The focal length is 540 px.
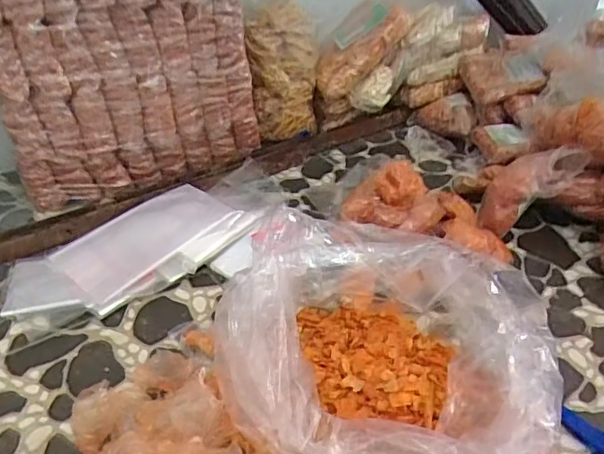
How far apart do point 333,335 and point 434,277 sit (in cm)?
14.9

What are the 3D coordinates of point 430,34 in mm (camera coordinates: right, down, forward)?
(235, -353, 1017)

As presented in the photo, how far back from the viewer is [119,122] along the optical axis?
2.980 ft

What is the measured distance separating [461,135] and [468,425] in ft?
2.343

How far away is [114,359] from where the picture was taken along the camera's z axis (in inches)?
28.54

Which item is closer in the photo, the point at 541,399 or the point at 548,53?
the point at 541,399

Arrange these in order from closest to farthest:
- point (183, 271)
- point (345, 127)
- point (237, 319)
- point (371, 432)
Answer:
point (371, 432) → point (237, 319) → point (183, 271) → point (345, 127)

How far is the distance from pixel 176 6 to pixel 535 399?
74.1 cm

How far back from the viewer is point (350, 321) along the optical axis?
725 mm

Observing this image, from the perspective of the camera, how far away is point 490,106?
3.679ft

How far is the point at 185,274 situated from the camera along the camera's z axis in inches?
32.81

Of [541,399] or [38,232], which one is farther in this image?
[38,232]

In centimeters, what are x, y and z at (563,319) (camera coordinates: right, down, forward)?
(38.5, 13.6, 80.8)

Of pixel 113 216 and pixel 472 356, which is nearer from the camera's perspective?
pixel 472 356

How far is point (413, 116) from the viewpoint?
118.5 cm

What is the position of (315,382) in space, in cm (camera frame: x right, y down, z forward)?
(1.6, 18.1, 62.3)

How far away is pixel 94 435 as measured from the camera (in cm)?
59.7

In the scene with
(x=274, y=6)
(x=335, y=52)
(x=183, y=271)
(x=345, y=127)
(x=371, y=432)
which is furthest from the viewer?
(x=345, y=127)

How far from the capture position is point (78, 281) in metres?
0.779

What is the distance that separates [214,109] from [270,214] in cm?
21.6

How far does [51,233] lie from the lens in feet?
2.826

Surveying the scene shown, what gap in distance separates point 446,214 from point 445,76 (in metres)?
0.369

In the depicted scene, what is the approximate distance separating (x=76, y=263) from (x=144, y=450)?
1.223ft
